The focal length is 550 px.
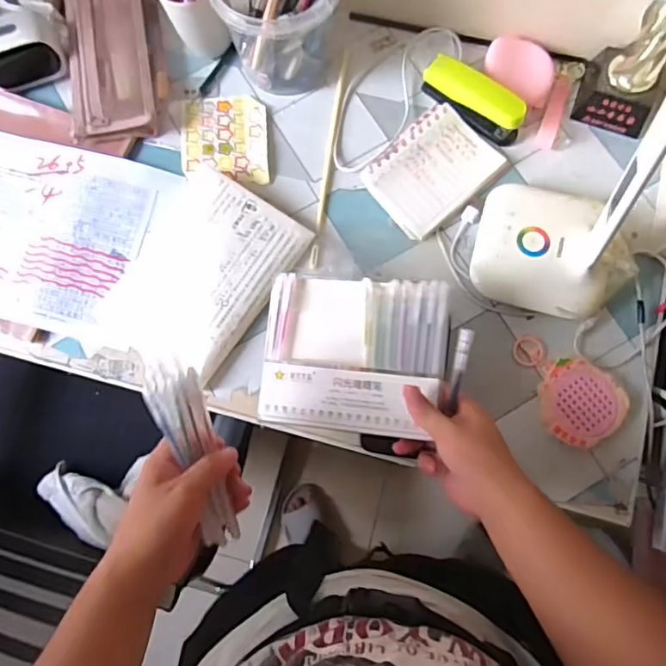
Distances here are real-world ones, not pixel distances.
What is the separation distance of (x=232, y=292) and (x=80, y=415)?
0.50 meters

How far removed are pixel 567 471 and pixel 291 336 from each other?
304 millimetres

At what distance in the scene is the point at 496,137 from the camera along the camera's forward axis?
631 mm

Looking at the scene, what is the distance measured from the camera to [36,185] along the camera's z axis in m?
0.63

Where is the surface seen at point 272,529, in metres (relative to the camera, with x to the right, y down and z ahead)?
(-0.137, 0.443, 1.242)

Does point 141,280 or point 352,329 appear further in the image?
point 141,280

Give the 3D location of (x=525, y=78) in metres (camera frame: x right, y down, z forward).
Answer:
(0.217, -0.286, 0.622)

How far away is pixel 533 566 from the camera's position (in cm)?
41.2

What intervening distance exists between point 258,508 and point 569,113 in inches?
38.85

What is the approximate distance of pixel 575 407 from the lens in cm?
55.4

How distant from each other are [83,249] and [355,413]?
1.158 ft

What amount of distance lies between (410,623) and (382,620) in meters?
0.02

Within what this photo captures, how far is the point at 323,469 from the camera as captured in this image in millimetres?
1282

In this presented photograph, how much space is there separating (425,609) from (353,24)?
0.65 m

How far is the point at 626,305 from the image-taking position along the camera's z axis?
1.922 ft

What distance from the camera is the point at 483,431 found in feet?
1.54

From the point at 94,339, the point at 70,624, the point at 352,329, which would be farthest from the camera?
the point at 94,339

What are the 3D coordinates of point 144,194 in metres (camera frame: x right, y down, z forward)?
(-0.212, -0.156, 0.622)

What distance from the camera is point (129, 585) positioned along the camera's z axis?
0.38 m

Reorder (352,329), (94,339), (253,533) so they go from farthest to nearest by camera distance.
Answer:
(253,533), (94,339), (352,329)

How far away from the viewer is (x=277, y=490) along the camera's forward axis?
126.3 cm

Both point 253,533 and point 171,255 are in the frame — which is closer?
point 171,255

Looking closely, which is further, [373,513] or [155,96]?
[373,513]
